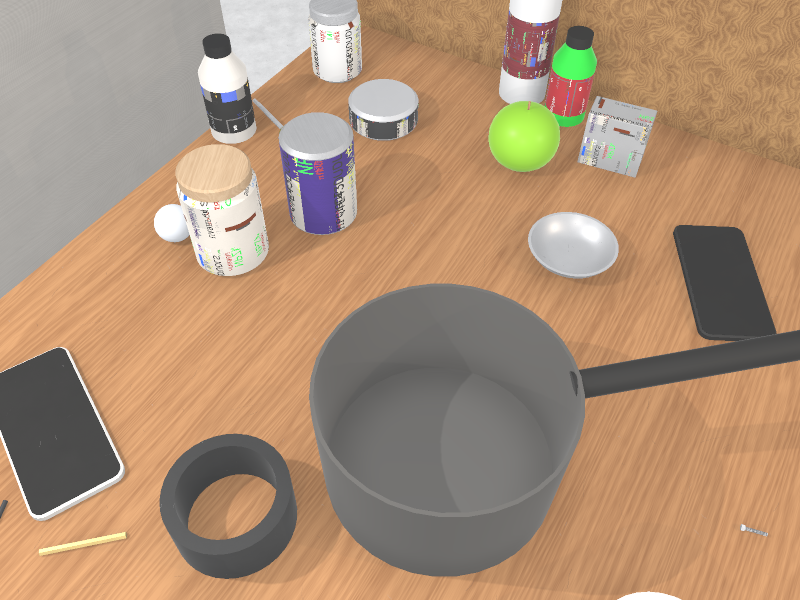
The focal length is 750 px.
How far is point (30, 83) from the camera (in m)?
0.980
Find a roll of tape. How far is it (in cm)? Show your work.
Pixel: (208, 471)
Edge pixels: (199, 443), (262, 568)
Apparent size = √((262 − 199)² + (568 − 443)²) = 140 px
Real size ≈ 10.7 cm
Depth = focal length × real size / apparent size = 750 × 10.7 / 140 = 57.3 cm
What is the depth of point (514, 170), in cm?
86.2
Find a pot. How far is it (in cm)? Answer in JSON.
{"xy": [468, 420], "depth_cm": 65.7}
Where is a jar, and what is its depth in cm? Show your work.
Pixel: (335, 39)
Edge pixels: (310, 42), (360, 40)
Apparent size = √((360 − 310)² + (42 − 40)²) = 50 px
Real size ≈ 6.3 cm
Depth = focal length × real size / apparent size = 750 × 6.3 / 50 = 94.5 cm
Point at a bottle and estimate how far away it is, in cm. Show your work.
Pixel: (226, 91)
Edge pixels: (202, 93), (248, 83)
Apparent size = √((248 − 202)² + (93 − 83)²) = 47 px
Real size ≈ 5.3 cm
Depth = focal length × real size / apparent size = 750 × 5.3 / 47 = 84.6 cm
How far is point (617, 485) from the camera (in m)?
0.623
